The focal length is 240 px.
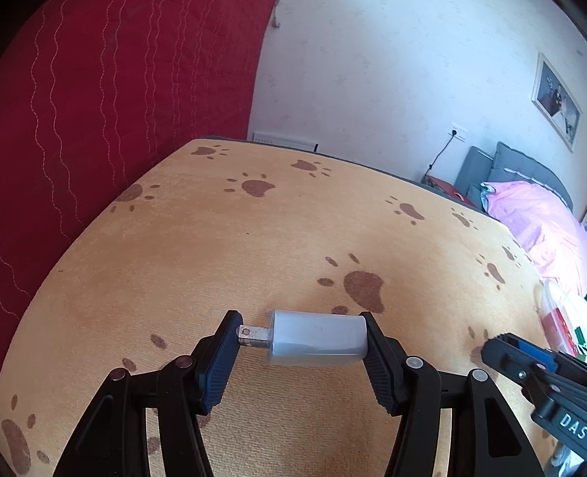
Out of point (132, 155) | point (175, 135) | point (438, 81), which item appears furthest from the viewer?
point (438, 81)

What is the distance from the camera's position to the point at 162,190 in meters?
0.248

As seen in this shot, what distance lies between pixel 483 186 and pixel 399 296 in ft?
5.446

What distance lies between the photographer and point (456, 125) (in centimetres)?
125.8

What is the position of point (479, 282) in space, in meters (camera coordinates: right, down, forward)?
(0.234, 0.051, 0.229)

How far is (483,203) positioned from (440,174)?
0.394 m

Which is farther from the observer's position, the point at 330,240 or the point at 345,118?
the point at 345,118

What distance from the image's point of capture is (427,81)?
1.117 meters

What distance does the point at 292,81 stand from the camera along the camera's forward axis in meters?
1.214

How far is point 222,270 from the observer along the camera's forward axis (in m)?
0.175

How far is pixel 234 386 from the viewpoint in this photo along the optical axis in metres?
0.110

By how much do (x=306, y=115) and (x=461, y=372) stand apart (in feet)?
4.890

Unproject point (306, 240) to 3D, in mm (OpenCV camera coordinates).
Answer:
(12, 1, 223)

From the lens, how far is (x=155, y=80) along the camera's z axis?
26.0 cm

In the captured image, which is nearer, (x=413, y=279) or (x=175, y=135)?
(x=413, y=279)

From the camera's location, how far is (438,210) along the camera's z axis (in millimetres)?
364

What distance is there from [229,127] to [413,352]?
945 millimetres

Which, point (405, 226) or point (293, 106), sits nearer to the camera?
point (405, 226)

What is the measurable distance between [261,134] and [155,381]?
5.082ft

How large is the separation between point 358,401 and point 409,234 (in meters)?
0.215

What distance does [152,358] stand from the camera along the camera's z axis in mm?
109

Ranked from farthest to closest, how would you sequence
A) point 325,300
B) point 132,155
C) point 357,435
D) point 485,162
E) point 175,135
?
point 485,162 > point 175,135 > point 132,155 > point 325,300 > point 357,435

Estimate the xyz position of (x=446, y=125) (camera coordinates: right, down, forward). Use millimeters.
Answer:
(1048, -806, 1273)
